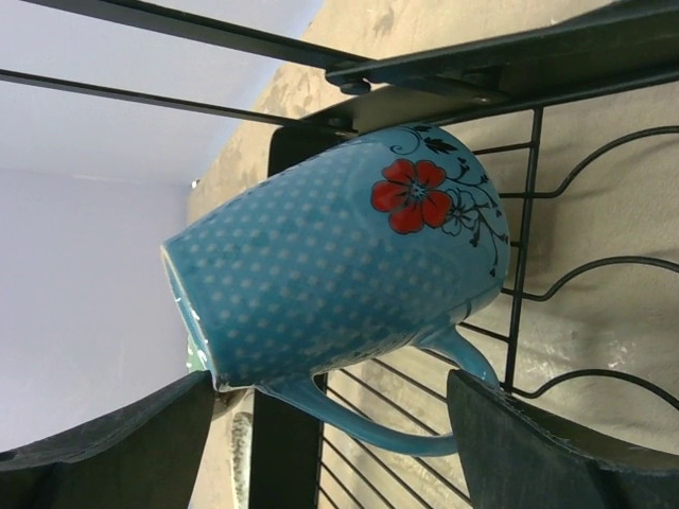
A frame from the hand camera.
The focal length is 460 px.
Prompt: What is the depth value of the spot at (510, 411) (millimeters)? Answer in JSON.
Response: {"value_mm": 96}

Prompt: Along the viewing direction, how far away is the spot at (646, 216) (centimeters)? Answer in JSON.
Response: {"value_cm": 13.1}

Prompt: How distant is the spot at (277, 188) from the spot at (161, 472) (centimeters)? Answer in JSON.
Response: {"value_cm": 7.9}

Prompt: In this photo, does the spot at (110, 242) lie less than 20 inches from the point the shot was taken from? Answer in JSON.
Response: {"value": false}

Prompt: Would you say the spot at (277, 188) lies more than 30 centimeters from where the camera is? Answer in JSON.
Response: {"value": false}

